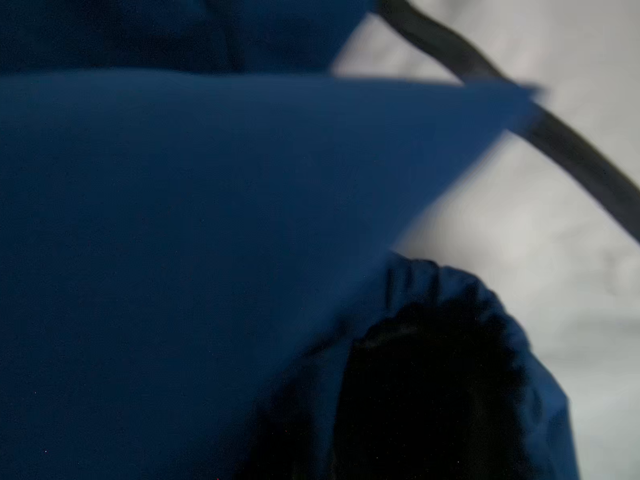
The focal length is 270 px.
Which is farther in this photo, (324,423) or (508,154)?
(508,154)

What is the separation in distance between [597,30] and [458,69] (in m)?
0.043

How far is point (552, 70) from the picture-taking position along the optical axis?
98 mm

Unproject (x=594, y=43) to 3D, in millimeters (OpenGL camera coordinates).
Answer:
(95, 64, -94)

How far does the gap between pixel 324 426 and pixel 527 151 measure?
4.48 inches

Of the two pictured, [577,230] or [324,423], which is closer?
[324,423]

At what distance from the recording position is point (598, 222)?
0.327 feet

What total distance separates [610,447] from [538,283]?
0.072m

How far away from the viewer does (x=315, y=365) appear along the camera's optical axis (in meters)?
0.073

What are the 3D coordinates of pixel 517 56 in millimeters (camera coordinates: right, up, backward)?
(73, 64, -101)

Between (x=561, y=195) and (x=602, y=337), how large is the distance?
0.173 ft

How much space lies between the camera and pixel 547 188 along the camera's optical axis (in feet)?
0.336

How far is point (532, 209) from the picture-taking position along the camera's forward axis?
0.341 ft

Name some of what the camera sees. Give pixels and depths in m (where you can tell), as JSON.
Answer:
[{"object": "elastic cuff", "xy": [444, 353]}, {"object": "zipper", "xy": [590, 166], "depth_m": 0.098}]

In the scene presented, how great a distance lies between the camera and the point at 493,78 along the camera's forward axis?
104 mm

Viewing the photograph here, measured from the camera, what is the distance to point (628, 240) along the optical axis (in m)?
0.098

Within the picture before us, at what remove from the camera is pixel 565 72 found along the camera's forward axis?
97 mm
